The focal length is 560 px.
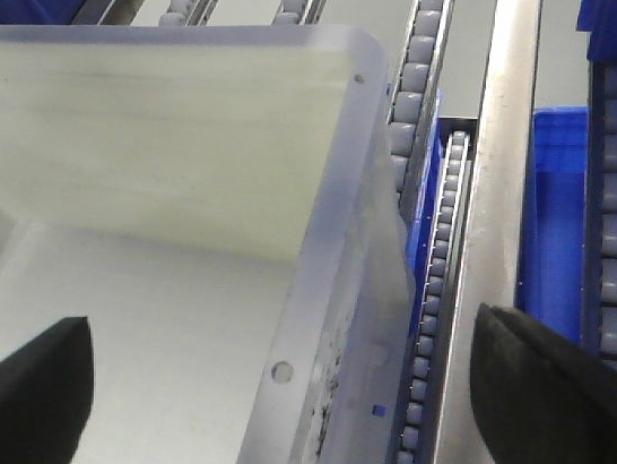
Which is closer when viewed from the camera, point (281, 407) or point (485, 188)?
point (281, 407)

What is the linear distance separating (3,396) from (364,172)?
0.13 m

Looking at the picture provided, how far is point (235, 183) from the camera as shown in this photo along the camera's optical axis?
0.35m

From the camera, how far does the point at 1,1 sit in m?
0.55

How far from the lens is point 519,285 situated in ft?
1.23

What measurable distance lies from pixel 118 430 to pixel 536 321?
37.8cm

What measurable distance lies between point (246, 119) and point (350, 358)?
132mm

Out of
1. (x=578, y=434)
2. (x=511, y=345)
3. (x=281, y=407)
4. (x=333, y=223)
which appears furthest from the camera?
(x=333, y=223)

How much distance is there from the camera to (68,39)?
26.4 cm

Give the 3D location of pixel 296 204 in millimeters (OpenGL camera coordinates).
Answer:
(-7, 17, -348)

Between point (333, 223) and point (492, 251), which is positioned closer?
point (333, 223)

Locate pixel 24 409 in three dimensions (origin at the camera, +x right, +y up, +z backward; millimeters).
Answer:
(-40, -25, -79)

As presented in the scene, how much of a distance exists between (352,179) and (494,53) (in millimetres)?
337

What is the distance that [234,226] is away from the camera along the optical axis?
1.314 ft

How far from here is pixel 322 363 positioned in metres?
0.17

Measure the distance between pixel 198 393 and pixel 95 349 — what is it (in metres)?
0.09

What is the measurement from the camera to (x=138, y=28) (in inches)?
9.82

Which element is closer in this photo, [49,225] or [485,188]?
[485,188]

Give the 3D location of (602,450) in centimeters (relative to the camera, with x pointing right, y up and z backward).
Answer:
(3.6, -2.7, -7.2)

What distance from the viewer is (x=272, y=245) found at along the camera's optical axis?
0.41m

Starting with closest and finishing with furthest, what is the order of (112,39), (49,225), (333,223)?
(333,223) < (112,39) < (49,225)

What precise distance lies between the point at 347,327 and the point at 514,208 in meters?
0.23

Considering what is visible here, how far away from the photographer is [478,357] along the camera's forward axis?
105 mm
